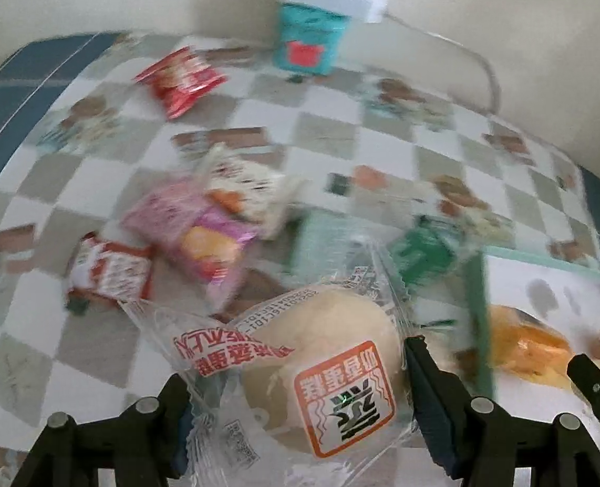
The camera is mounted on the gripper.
Prompt: Is the red sachet near (111, 274) or is the green packet near (423, 253) the farther one from the camera?
Response: green packet

Prompt: Depth check: which is nearer the camera, the checked tablecloth near (339, 119) or the pink packet near (192, 235)?
Response: pink packet

Prompt: please estimate depth for the surface at (53, 338)
Give it in centimetres.
Response: 18.6

